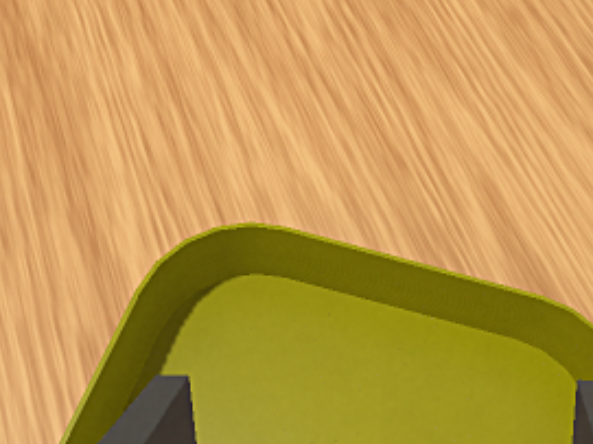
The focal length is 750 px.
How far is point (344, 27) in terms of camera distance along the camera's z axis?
55.6cm

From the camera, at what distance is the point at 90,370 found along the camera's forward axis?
1.380ft

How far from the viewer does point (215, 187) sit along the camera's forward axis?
1.580 feet

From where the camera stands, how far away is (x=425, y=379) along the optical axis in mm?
410

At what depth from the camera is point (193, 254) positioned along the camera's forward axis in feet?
1.337

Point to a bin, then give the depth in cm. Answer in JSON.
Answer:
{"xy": [355, 431], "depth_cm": 39.6}

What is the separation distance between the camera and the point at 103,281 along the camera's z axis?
0.448 m

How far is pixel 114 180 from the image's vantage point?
484mm

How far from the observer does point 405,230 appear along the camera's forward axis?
0.464m
